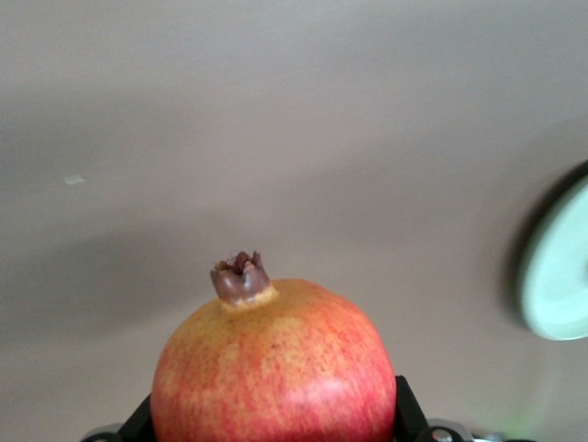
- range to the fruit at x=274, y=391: 10.3 cm
